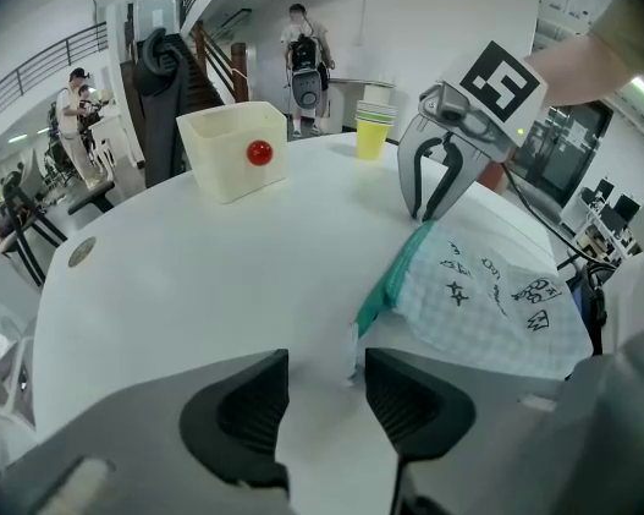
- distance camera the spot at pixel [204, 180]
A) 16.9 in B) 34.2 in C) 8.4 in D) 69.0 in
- C
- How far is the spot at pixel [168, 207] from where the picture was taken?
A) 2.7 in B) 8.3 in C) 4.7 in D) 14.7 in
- B
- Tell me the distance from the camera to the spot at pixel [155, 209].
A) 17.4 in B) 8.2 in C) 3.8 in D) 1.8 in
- B
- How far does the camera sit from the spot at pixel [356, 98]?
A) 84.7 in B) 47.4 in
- A
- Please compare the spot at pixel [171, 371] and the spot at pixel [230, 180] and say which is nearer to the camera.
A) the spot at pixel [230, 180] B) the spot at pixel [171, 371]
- B
